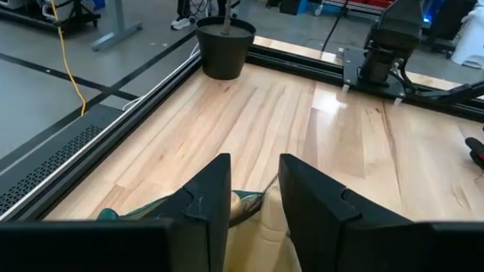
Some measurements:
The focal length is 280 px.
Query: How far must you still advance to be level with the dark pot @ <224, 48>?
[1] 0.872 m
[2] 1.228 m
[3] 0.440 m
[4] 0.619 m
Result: 3
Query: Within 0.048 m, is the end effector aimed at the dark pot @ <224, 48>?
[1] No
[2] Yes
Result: 2
